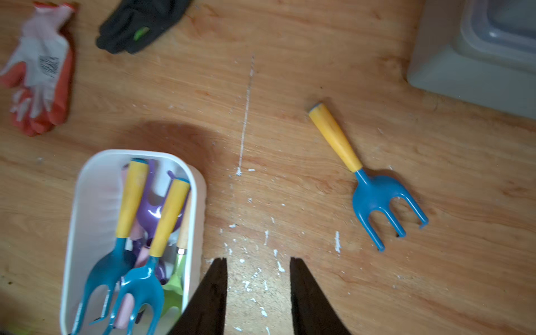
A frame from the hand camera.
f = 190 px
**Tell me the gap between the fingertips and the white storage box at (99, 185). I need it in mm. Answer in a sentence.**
The distance from the fingertips to the white storage box at (99, 185) is 296 mm.

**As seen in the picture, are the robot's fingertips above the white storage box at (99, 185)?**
No.

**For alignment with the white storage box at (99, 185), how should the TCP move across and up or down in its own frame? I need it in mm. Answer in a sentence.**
Aligning the claw with the white storage box at (99, 185) in the end effector's frame takes 238 mm to the left and 59 mm down.

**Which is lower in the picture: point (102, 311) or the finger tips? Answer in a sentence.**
In the picture, point (102, 311) appears lower than the finger tips.

